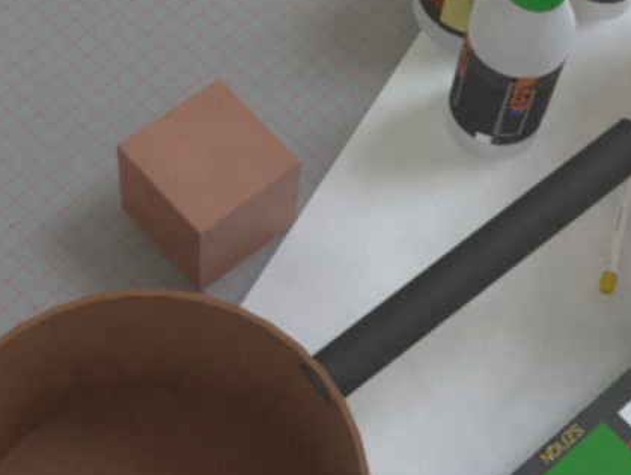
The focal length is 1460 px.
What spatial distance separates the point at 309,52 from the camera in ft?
2.498

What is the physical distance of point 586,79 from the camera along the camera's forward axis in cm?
76.3

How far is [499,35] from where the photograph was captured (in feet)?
2.148

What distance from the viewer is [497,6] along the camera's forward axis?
65.1 cm

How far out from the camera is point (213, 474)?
2.113ft

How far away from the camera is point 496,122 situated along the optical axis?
70.4 cm
